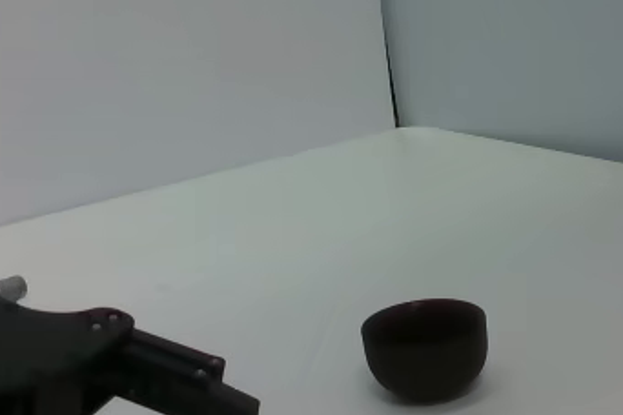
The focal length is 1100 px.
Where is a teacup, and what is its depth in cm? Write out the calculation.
Position in the image: (425, 348)
Endpoints: (365, 352), (487, 352)
Apparent size = 487 - 365 = 122 px
Actual size ≈ 4.9 cm
Distance = focal length × actual size / apparent size = 1100 × 4.9 / 122 = 44.2 cm
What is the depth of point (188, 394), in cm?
37.9
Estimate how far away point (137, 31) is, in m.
0.847
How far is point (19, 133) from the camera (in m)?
0.813
